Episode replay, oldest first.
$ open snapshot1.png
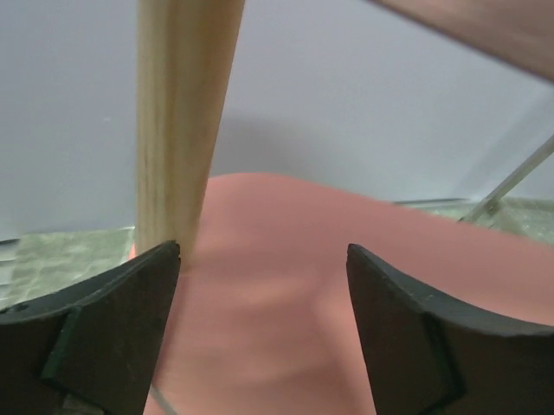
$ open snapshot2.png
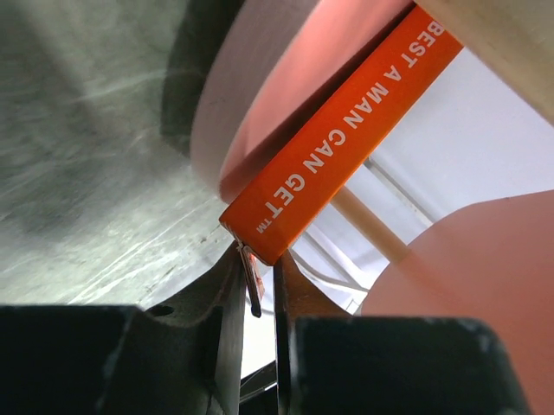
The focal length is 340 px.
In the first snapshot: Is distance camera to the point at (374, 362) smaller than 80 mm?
No
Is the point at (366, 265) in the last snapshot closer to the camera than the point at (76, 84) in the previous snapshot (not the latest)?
No
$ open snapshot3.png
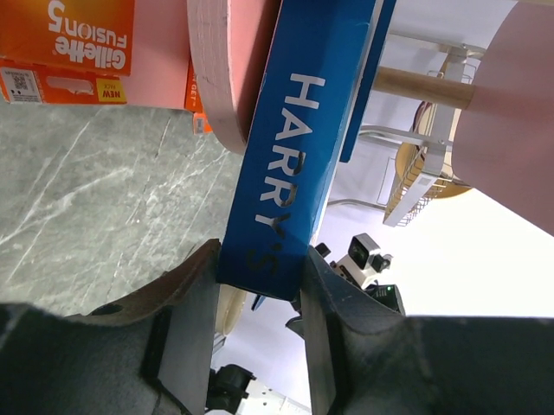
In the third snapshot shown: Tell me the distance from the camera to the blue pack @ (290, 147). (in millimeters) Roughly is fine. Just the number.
123
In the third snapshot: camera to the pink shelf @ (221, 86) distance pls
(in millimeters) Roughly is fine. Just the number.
122
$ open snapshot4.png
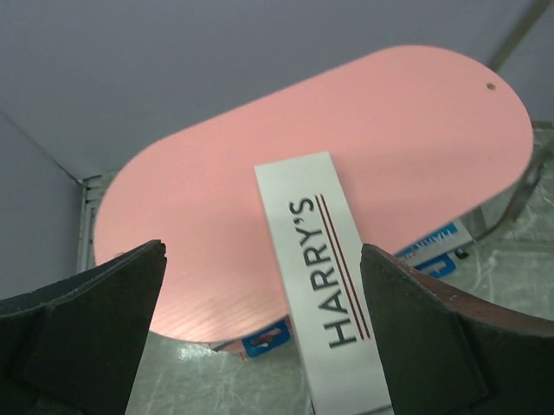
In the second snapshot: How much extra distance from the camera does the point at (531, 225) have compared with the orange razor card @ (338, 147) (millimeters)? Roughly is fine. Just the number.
132
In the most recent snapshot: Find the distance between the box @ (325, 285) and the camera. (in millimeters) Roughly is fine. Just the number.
208
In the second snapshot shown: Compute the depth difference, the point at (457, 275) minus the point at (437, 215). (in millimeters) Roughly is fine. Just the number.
-365
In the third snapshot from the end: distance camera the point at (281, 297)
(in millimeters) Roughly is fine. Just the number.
87
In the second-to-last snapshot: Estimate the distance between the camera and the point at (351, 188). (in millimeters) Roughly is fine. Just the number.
1012
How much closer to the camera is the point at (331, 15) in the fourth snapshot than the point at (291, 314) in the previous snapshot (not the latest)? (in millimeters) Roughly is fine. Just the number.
545
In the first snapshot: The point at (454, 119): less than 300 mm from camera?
No
